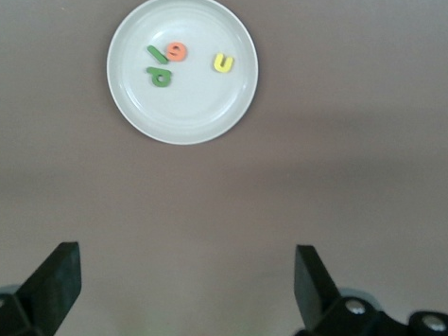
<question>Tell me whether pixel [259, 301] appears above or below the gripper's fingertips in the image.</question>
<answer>below</answer>
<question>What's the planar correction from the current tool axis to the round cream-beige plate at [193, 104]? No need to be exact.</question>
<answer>0.02 m left, then 0.04 m up</answer>
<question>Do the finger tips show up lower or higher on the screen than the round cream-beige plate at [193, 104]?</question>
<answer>lower</answer>
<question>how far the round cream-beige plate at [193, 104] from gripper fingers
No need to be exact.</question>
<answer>0.36 m</answer>
